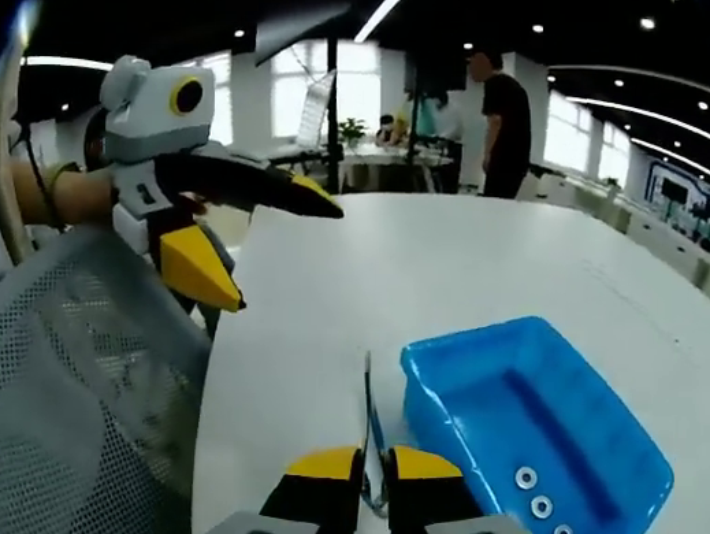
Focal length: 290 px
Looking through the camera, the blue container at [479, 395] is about 18 cm away.
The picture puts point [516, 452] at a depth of 13 cm.
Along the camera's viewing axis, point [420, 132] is 171 cm out.
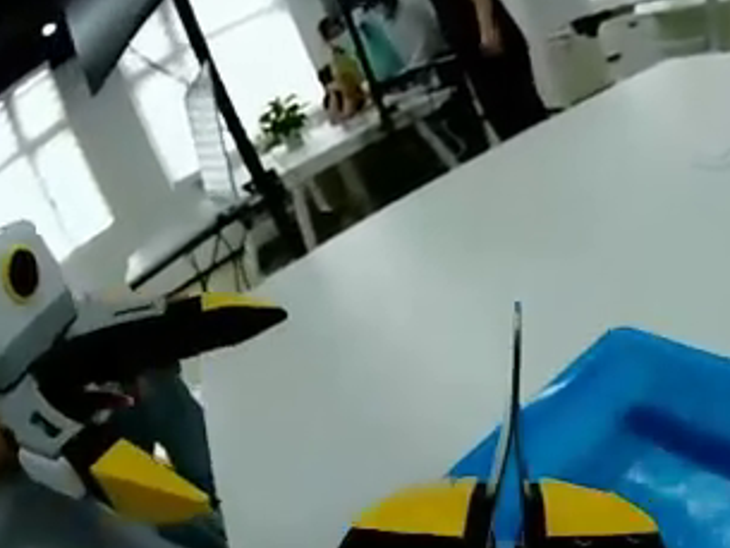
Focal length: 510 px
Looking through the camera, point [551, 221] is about 49 cm away.
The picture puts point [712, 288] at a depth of 28 cm.
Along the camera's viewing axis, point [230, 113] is 94 cm out.
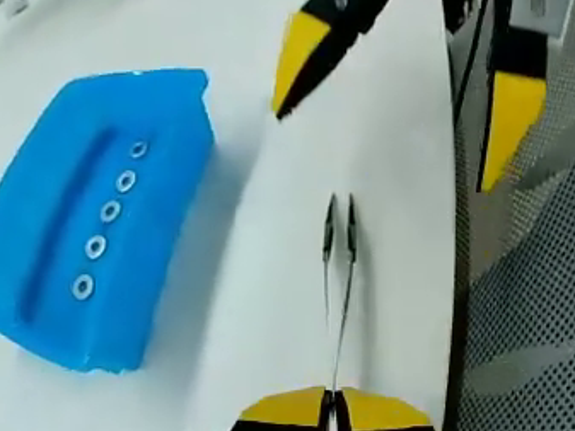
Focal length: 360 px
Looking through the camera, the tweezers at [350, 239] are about 18 cm away.
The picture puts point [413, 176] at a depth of 20 cm.
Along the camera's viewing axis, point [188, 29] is 32 cm out.
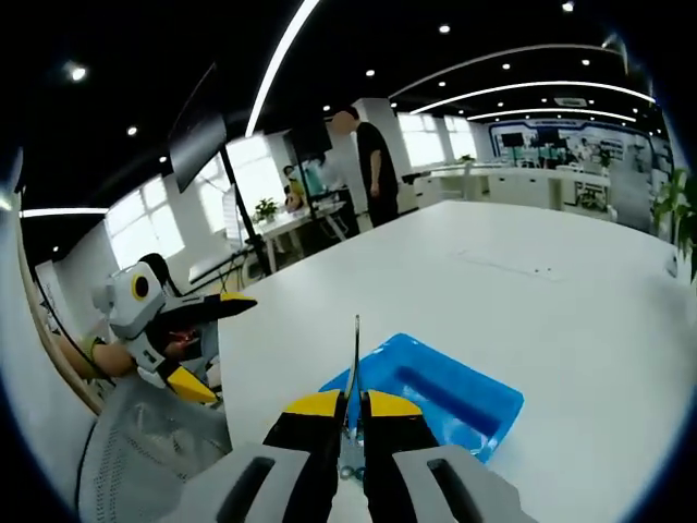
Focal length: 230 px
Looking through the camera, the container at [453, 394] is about 21 cm away.
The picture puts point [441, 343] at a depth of 29 cm.
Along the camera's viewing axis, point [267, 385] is 31 cm out.
